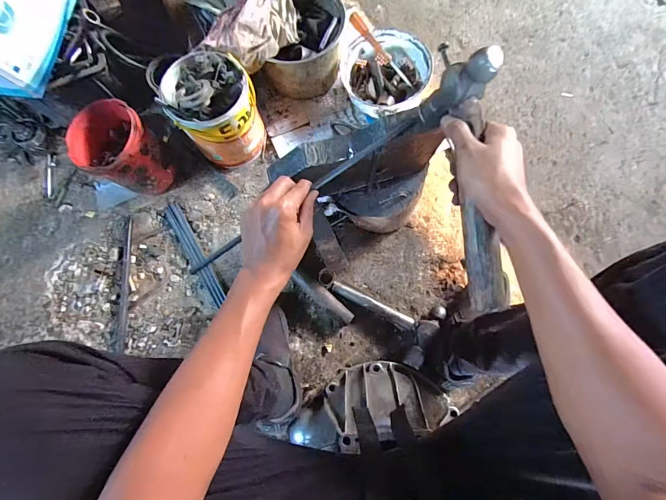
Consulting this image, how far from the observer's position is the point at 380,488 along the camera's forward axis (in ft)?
1.086

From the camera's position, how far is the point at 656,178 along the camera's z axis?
773 millimetres

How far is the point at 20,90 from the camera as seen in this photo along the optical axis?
666 mm

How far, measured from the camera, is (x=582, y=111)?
33.19 inches

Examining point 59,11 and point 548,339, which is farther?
point 59,11

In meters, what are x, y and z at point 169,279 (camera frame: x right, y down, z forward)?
(-0.384, 0.068, 0.783)

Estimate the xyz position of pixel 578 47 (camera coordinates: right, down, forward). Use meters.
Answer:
(0.680, -0.561, 0.900)

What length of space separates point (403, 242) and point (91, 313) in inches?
28.93

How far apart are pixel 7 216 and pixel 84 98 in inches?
14.11

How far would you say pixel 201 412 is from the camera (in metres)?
0.286

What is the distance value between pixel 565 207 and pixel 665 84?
467 millimetres

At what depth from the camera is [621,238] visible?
734mm

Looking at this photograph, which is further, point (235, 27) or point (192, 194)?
point (192, 194)

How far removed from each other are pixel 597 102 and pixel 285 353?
1.000 m

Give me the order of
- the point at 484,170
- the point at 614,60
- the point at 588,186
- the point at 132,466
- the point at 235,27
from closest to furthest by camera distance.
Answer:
the point at 132,466 < the point at 484,170 < the point at 235,27 < the point at 588,186 < the point at 614,60

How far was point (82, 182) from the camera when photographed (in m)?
0.837

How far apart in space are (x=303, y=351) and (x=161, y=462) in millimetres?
473

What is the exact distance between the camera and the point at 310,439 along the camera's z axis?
59.6 centimetres

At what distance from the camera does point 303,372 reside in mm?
707

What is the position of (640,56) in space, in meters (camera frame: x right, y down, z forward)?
(0.826, -0.518, 0.870)

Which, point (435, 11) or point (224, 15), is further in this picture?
point (435, 11)

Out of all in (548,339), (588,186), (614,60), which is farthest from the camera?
(614,60)

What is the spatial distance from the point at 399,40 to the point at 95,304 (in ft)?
3.158
